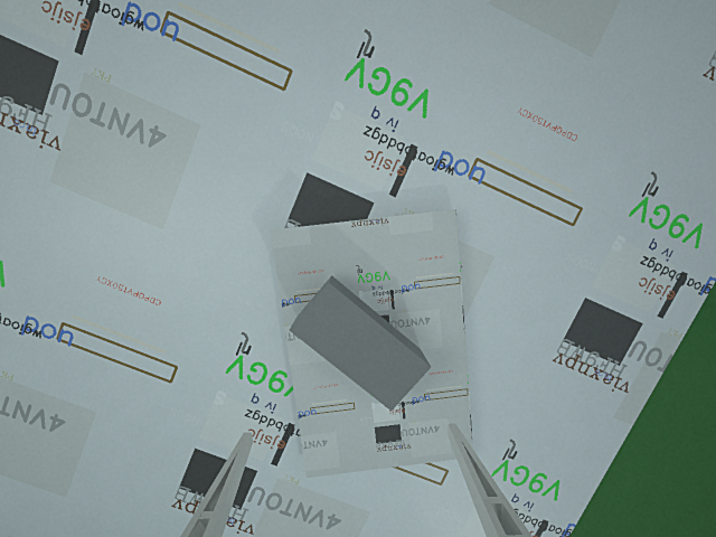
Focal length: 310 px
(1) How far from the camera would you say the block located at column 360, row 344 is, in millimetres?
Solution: 183
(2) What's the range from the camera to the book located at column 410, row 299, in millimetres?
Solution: 209
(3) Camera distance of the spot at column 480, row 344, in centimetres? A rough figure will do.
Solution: 22
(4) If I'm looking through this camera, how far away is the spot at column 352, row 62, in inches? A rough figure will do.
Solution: 8
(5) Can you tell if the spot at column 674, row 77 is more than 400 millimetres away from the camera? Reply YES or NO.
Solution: NO
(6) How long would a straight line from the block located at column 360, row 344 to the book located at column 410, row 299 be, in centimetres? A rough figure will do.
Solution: 5
